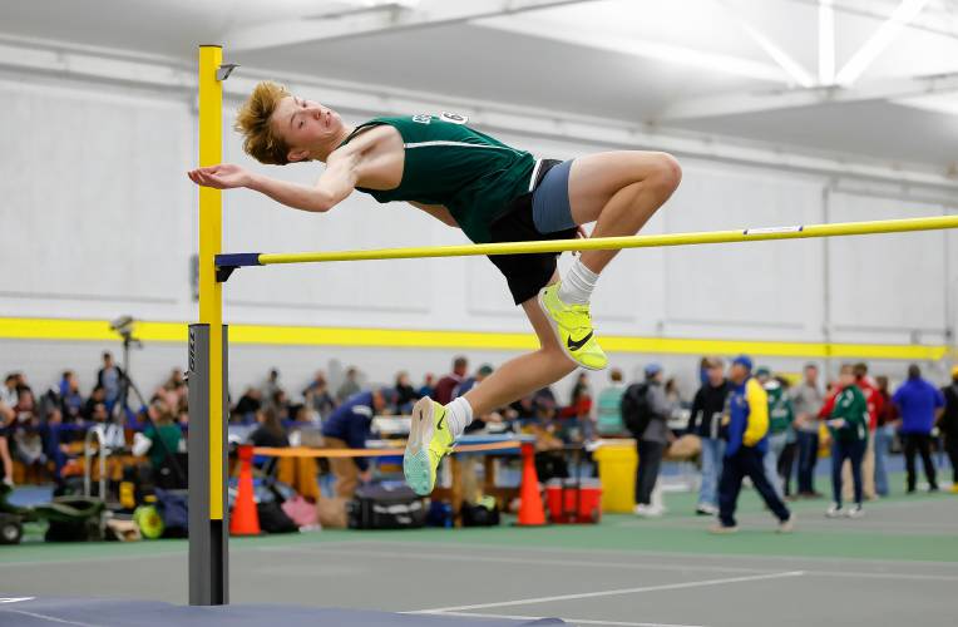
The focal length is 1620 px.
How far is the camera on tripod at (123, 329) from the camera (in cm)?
1628.1
